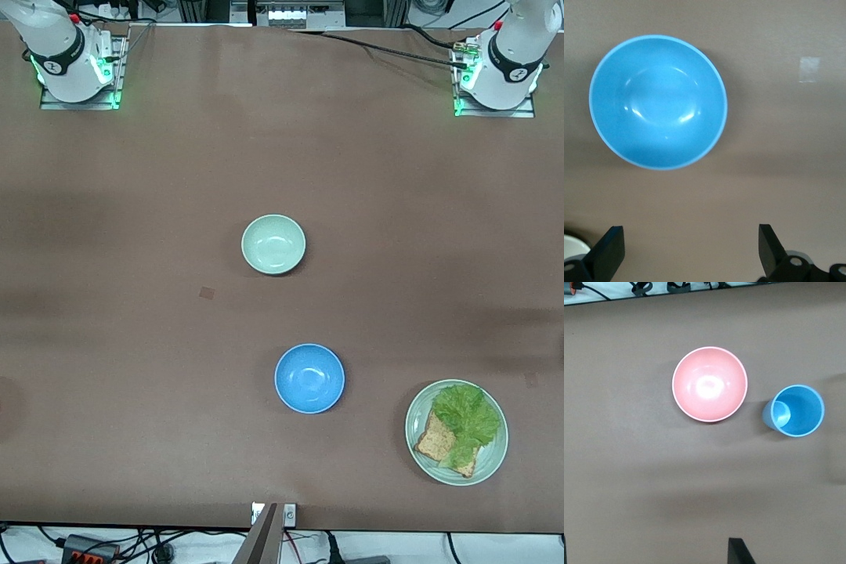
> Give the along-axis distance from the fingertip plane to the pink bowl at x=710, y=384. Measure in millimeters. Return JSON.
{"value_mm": 394}
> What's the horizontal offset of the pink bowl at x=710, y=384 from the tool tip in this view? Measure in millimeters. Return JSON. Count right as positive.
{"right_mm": 98}
